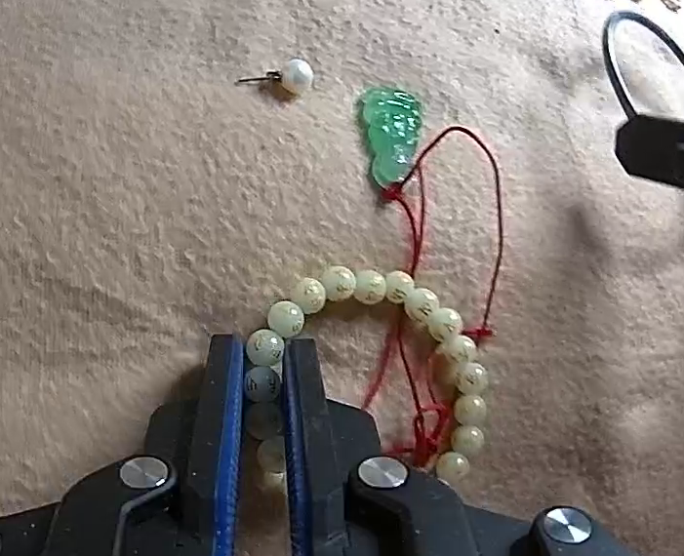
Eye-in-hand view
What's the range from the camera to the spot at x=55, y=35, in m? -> 0.123 m
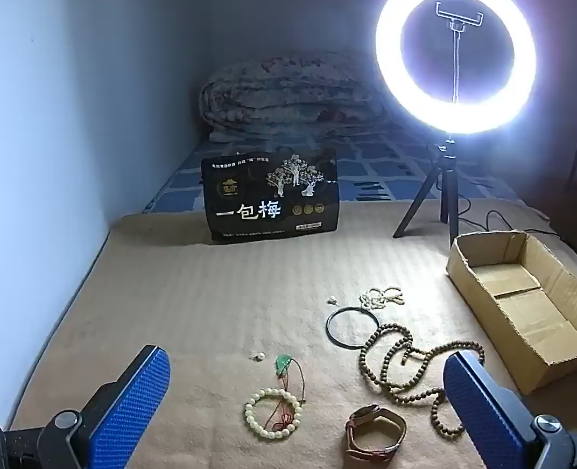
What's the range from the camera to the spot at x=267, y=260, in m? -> 0.549 m
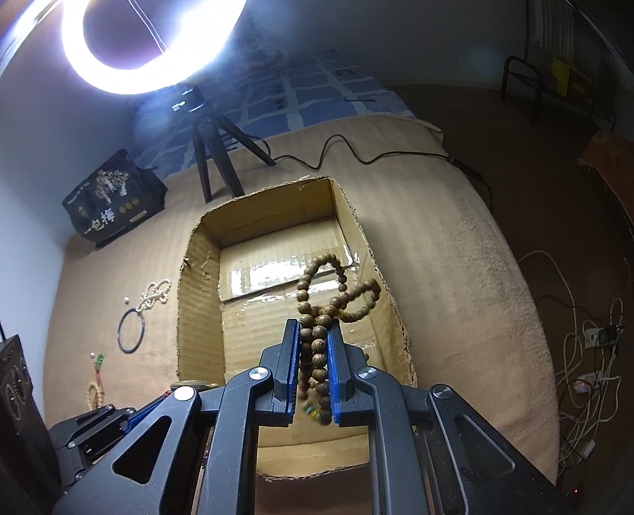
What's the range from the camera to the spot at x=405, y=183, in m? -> 0.304 m
